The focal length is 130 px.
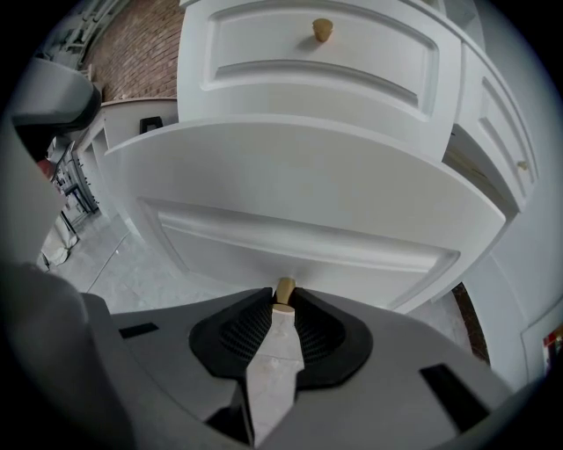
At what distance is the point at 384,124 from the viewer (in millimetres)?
106

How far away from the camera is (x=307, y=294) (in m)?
0.09

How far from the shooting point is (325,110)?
0.11 m
